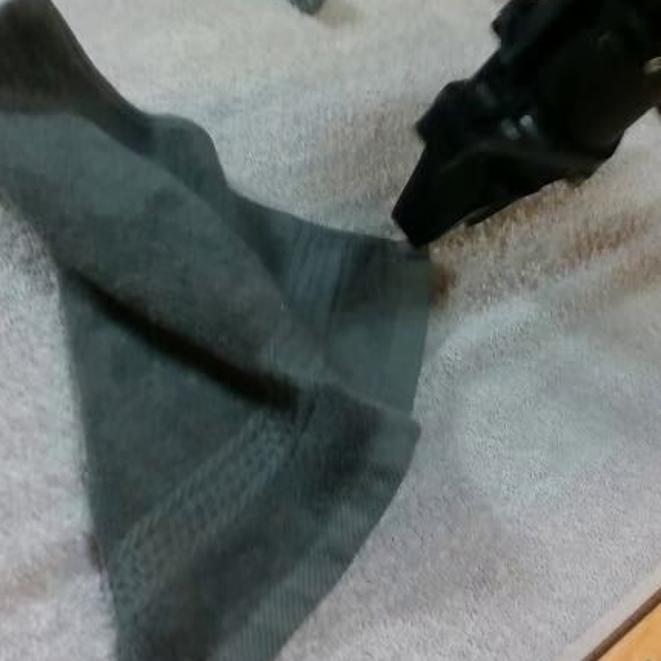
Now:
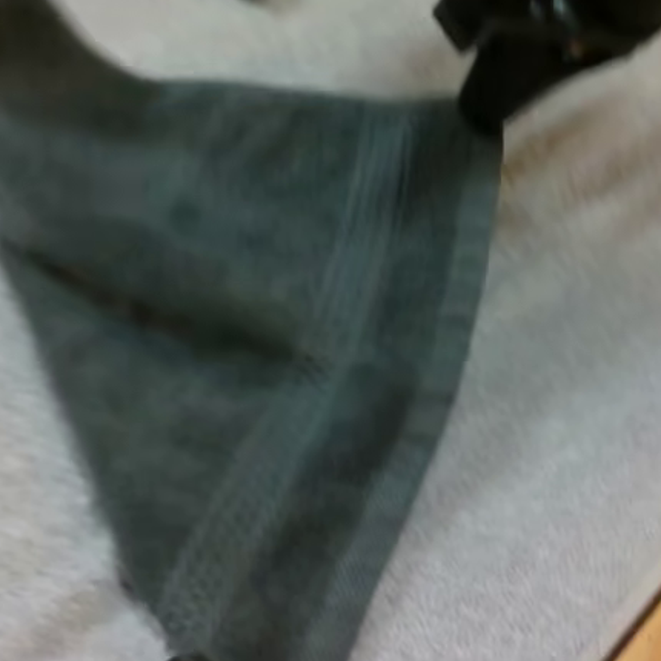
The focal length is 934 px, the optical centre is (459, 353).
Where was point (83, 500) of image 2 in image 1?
[84, 456]
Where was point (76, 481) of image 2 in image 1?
[79, 438]
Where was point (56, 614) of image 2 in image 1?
[41, 560]
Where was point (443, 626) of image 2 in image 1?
[406, 629]
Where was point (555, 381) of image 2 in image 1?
[546, 415]
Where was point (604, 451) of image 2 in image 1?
[584, 488]
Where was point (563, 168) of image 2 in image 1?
[583, 215]
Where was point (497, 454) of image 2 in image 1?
[481, 474]
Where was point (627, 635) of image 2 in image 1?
out of view
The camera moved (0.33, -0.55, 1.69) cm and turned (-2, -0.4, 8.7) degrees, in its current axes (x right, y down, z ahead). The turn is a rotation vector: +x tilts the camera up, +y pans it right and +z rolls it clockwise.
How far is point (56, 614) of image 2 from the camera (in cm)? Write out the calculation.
In image 1: (41, 560)
Lens distortion: small
Corrected for the turn = (41, 560) rotated by (2, 0.4, -8.7) degrees = (85, 585)
Shift in x = 85 − 56 = 29 px
Pixels from centre = 85 − 459 = -374 px
Depth = (focal length × move right − pixels from centre × move ahead) ÷ shift = (934 × 0.33 − (-374) × 1.69) ÷ 29 = (308.22 − (-632.06)) ÷ 29 = 940.28 ÷ 29 = 32.4 cm
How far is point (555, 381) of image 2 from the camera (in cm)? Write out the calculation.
In image 1: (546, 415)
Lens distortion: small
Corrected for the turn = (546, 415) rotated by (2, 0.4, -8.7) degrees = (558, 368)
Shift in y = 368 − 381 = -13 px
Pixels from centre = 368 − 353 = 15 px
Depth = (focal length × move down − pixels from centre × move ahead) ÷ shift = (934 × (-0.55) − 15 × 1.69) ÷ (-13) = (-513.7 − 25.35) ÷ (-13) = -539.05 ÷ (-13) = 41.5 cm
